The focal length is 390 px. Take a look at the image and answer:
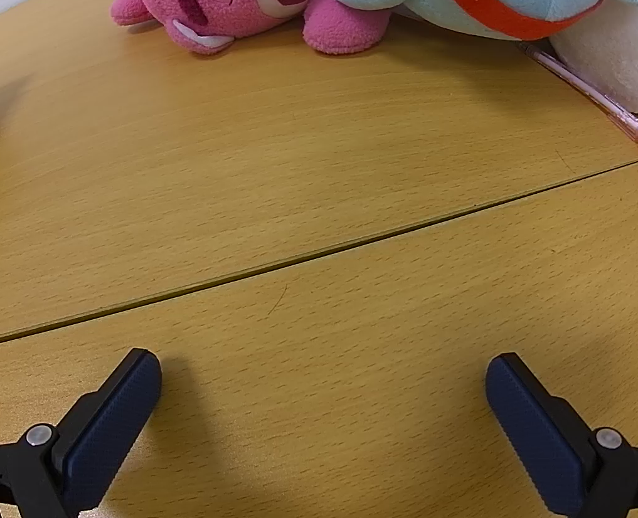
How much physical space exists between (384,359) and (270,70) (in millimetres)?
182

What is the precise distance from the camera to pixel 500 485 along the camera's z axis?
0.310 ft

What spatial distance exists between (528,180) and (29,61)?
0.431 m

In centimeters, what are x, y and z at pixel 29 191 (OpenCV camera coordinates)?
(-15.6, -3.4, 16.2)

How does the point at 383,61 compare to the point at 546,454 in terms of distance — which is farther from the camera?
the point at 383,61

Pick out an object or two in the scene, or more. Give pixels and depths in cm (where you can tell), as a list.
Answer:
- pink pen (601, 103): 20.3 cm
- red band (524, 22)

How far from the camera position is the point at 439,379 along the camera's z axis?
0.114m

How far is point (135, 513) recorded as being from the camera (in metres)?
0.089

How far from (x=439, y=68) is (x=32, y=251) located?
254 mm

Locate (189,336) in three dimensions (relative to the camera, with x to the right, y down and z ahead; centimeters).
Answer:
(-4.3, 2.6, 12.2)

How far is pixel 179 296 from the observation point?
0.429 ft

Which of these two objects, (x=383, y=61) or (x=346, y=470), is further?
(x=383, y=61)

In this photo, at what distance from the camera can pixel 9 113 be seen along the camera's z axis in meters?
0.211

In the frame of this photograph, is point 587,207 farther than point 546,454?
Yes

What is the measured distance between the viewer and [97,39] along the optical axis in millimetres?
270

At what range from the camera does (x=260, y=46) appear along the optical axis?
23.4 centimetres

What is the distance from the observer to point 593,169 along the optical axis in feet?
0.554

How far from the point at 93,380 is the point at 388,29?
0.290 meters
